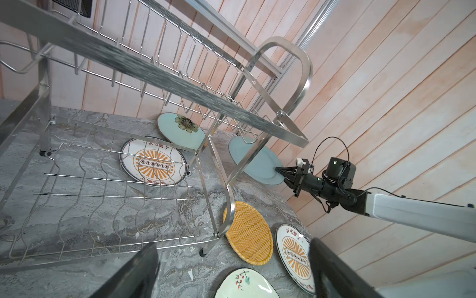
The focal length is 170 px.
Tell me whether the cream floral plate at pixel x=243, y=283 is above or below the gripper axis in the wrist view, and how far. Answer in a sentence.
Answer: The up/down offset of the cream floral plate at pixel x=243, y=283 from the tool axis, in the tool frame, is 332 millimeters down.
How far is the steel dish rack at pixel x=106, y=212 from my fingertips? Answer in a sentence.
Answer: The separation between the fingertips and the steel dish rack at pixel x=106, y=212 measures 349 millimeters.
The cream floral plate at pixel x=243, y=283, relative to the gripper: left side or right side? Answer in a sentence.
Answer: The side of the gripper that the cream floral plate at pixel x=243, y=283 is on is the right.
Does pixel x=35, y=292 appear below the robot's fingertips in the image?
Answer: Yes.
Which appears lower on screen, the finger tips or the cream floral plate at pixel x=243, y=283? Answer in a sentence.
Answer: In the image, the cream floral plate at pixel x=243, y=283 appears lower than the finger tips.
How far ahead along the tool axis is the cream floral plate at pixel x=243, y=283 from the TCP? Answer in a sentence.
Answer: Along the tool axis, the cream floral plate at pixel x=243, y=283 sits beyond the tool tip by 154 millimeters.
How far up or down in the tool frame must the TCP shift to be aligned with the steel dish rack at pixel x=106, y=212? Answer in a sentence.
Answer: The gripper's vertical error to the steel dish rack at pixel x=106, y=212, expressed in its own frame, is 158 millimeters down.
